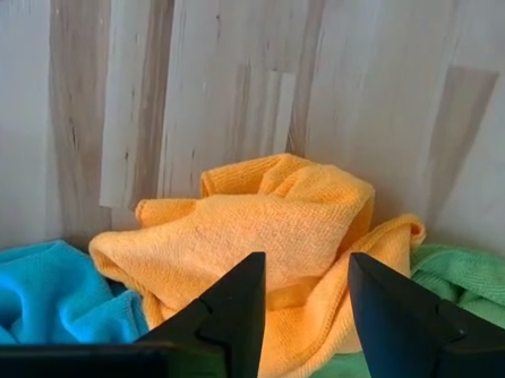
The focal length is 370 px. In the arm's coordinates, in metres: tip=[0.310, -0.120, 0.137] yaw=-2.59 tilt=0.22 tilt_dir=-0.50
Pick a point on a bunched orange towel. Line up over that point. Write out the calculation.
Bunched orange towel: at (256, 243)
Spot straight below the gripper: (317, 218)
Gap right in the image ≈ -0.034 m
Gap up in the image ≈ -0.017 m
Image right, in the arm's axes = (cos(yaw), sin(yaw)) = (cos(-2.59), sin(-2.59)) = (-0.852, -0.524)
Image up, in the arm's axes = (-sin(yaw), cos(yaw)) = (0.524, -0.852)
Move = gap right × image right + gap up × image up = -0.034 × (-0.852, -0.524) + (-0.017) × (0.524, -0.852) = (0.020, 0.032) m
Goal = tip + move = (0.310, -0.120) + (0.020, 0.032) = (0.330, -0.088) m
Distance to move = √(0.020² + 0.032²) = 0.038 m
Lined up to begin with (within 0.02 m)? 0.038 ≥ 0.02, so no
